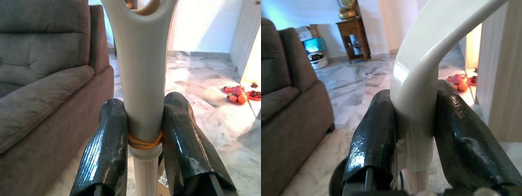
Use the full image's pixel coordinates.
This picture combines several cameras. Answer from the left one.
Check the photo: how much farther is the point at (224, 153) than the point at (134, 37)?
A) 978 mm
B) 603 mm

A) 978 mm

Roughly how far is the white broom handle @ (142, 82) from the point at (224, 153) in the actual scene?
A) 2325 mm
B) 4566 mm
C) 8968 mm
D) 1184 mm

D) 1184 mm

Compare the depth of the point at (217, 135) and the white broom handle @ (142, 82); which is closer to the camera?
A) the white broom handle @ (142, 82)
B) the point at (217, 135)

A) the white broom handle @ (142, 82)

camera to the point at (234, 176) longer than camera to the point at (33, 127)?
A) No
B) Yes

B) Yes

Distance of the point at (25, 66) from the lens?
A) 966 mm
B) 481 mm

A) 966 mm

